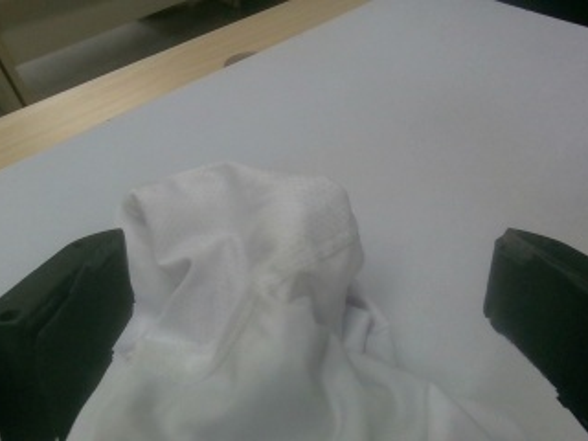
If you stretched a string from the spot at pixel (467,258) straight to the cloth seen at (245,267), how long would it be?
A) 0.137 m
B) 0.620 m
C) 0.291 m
A)
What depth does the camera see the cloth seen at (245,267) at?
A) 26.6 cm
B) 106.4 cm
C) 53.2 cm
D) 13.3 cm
D)
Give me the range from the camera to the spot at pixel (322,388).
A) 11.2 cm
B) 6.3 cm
A)
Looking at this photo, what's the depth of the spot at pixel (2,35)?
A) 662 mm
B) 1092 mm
B)
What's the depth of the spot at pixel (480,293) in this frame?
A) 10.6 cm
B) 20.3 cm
B)
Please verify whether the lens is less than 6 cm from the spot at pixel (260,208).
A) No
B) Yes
A)
